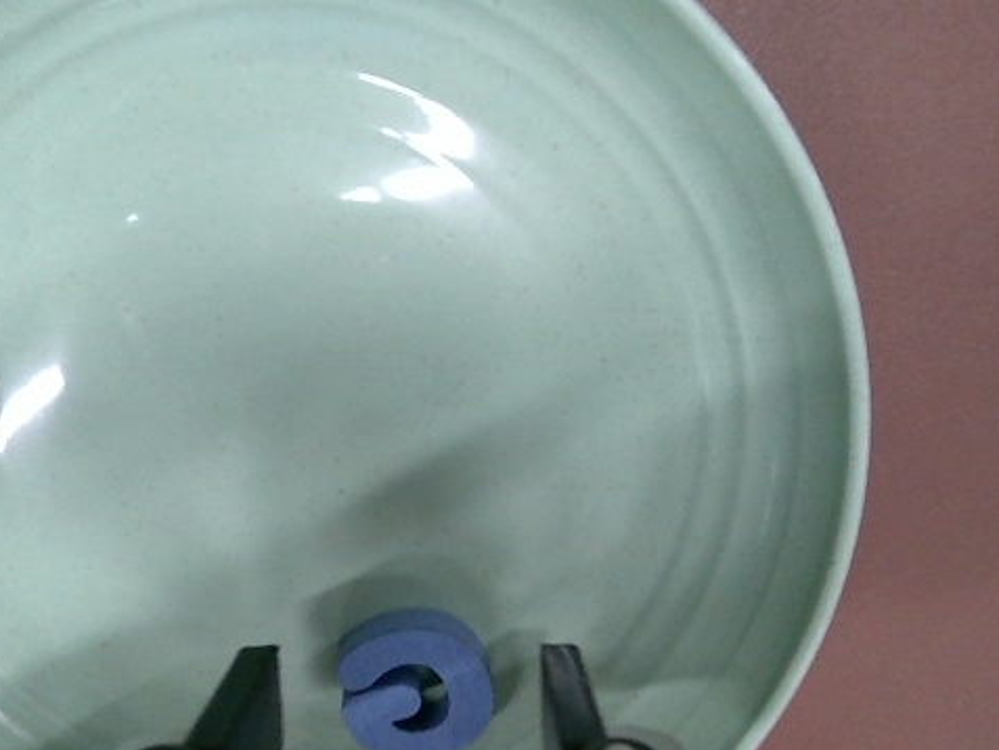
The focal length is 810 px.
Query: The pale mint green plate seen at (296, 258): nearer than 2 in to the end effector's fingertips? Yes or no?
Result: no
